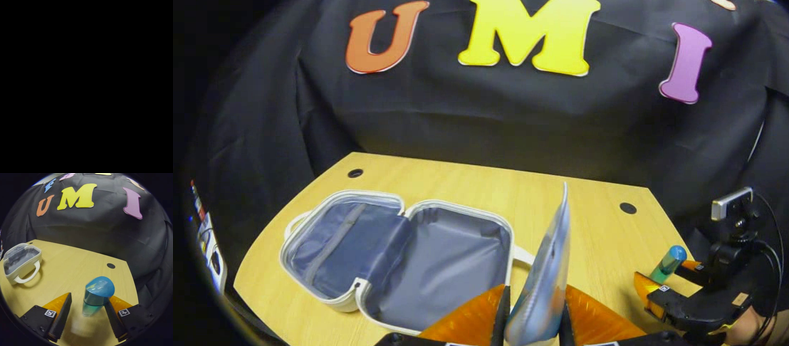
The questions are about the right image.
the suitcase at (402, 261) ↔ the spot at (363, 256) distance (m) ... 0.072
the suitcase at (402, 261) depth (from camera) (m) ... 0.350
foreground pick, the spot at (522, 255) vs the table at (481, 190) ... spot at (522, 255)
lens-to-spot at (572, 97) distance (m) ... 0.519
the spot at (462, 217) / the table at (481, 190) distance (m) ... 0.178
